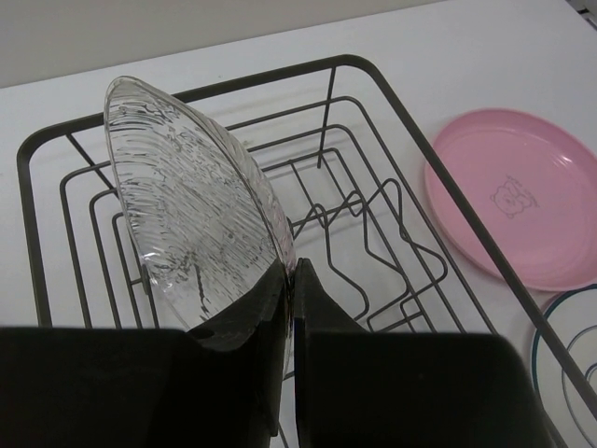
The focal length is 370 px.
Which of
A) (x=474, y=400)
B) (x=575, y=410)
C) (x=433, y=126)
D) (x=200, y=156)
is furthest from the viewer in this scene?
(x=433, y=126)

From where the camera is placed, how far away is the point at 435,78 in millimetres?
438

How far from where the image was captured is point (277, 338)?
75 mm

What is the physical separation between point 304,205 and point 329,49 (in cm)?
21.6

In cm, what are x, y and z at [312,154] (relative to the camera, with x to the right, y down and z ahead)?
(0.5, -6.5, 36.0)

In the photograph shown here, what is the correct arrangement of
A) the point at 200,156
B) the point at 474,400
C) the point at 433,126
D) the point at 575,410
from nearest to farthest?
the point at 474,400, the point at 200,156, the point at 575,410, the point at 433,126

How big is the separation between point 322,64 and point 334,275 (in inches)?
6.78

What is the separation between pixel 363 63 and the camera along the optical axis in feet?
0.910

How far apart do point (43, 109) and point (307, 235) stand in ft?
0.973

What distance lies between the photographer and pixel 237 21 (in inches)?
16.11

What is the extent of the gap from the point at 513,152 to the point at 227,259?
349mm

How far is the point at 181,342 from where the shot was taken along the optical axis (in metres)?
0.033

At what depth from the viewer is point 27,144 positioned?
220 millimetres

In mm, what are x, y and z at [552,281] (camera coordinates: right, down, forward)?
(224, 55, 330)

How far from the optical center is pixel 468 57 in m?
0.460

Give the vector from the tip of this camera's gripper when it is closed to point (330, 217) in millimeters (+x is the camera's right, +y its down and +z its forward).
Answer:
(28, -22, 198)

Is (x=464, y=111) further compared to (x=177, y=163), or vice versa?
(x=464, y=111)

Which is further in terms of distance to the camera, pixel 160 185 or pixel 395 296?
pixel 395 296

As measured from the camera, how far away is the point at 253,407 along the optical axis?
0.060 meters

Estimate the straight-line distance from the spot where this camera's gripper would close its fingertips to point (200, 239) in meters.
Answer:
0.070

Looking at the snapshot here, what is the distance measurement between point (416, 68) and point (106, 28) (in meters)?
0.342

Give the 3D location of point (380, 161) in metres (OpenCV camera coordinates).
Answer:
(0.076, -0.062, 0.380)

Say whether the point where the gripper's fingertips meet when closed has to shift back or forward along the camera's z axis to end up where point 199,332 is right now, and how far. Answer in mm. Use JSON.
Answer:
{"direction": "back", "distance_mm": 73}

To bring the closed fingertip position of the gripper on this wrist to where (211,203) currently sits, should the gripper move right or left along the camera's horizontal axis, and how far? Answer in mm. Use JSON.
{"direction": "left", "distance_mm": 42}

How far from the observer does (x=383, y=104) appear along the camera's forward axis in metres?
0.413

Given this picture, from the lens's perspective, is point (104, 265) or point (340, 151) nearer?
point (104, 265)

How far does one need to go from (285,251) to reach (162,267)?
10.7cm
